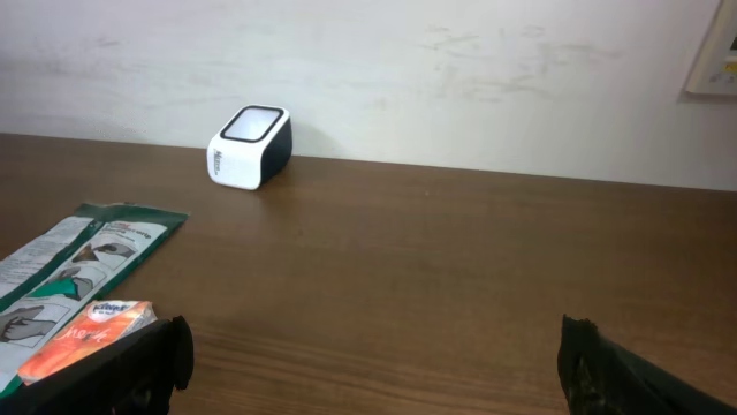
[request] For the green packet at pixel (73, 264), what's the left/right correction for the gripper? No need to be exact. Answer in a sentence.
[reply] Centering the tool tip on the green packet at pixel (73, 264) calls for a sideways translation of 28 centimeters to the left.
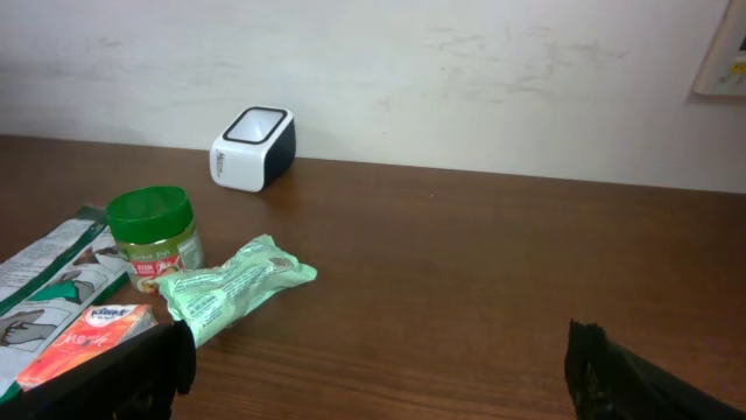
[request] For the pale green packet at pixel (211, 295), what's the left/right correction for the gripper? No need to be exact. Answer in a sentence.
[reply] Centering the tool tip on the pale green packet at pixel (211, 295) calls for a sideways translation of 12 centimeters to the left.
